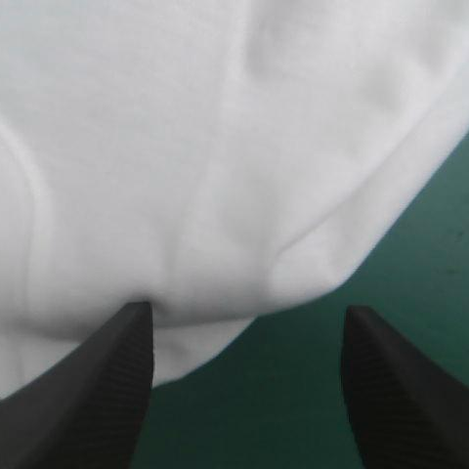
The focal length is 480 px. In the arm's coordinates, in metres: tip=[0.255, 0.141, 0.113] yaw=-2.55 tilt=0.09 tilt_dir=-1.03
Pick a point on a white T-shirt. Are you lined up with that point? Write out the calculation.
White T-shirt: pixel (205, 158)
Spot straight below the gripper: (246, 299)
Offset right in the picture: about -0.012 m
Offset up in the picture: about 0.041 m
Picture right, in the arm's axes = (cos(yaw), sin(yaw)) = (cos(-2.55), sin(-2.55)) = (-0.830, -0.558)
Picture up, in the arm's axes = (-sin(yaw), cos(yaw)) = (0.558, -0.830)
Move = offset right * picture right + offset up * picture up = -0.012 * (-0.830, -0.558) + 0.041 * (0.558, -0.830) = (0.033, -0.027) m
Target = tip + move = (0.255, 0.141) + (0.033, -0.027) = (0.288, 0.114) m
Length of the move = sqrt(0.033^2 + (-0.027)^2) = 0.043 m
Lined up (within 0.02 m)? 0.043 >= 0.02, so no
